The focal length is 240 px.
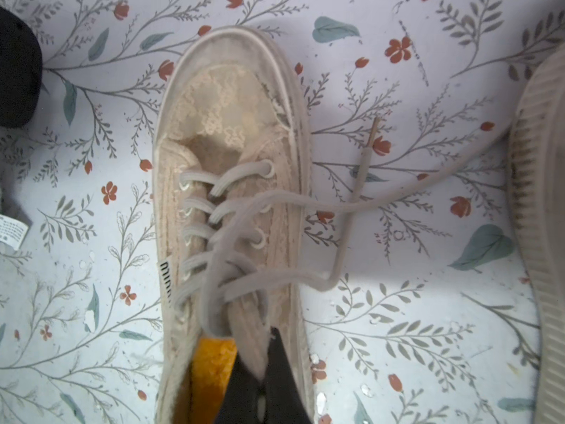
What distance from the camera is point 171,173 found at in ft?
0.45

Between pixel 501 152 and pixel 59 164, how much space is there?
1.086ft

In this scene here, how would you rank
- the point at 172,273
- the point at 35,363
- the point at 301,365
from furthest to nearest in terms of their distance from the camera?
the point at 35,363, the point at 301,365, the point at 172,273

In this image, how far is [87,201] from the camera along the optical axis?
0.19 metres

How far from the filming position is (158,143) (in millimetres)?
144

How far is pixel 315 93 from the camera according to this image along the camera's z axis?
0.17 meters

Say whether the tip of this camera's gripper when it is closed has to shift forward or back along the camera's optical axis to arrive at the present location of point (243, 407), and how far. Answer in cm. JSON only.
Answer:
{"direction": "back", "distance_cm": 3.6}

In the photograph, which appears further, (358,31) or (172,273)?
(358,31)

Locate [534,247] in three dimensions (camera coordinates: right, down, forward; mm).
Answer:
(128, 17, 133)

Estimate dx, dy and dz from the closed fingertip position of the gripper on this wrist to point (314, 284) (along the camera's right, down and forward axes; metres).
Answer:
(0.028, -0.006, 0.058)

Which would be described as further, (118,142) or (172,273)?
(118,142)

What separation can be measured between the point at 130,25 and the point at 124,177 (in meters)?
0.13

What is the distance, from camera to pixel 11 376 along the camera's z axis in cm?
18.8

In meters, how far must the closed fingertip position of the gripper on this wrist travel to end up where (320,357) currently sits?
0.08

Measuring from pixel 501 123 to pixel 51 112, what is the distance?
34.8cm

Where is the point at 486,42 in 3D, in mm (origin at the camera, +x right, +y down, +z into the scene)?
(124, -97, 155)

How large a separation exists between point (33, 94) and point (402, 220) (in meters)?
0.32

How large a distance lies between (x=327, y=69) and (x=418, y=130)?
7.2 cm

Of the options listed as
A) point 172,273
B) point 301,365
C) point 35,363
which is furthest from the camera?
point 35,363

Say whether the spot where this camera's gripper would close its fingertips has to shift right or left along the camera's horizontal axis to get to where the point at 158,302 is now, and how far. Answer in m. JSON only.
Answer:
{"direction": "left", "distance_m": 0.087}

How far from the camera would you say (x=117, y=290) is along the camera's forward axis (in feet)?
0.59

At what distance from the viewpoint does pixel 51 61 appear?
202mm

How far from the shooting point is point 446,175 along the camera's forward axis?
0.15 metres

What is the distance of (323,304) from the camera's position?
15.9cm

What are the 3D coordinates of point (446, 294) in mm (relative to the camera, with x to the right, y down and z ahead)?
(96, 46, 150)

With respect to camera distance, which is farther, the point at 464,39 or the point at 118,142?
the point at 118,142

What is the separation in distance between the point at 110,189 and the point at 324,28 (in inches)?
7.98
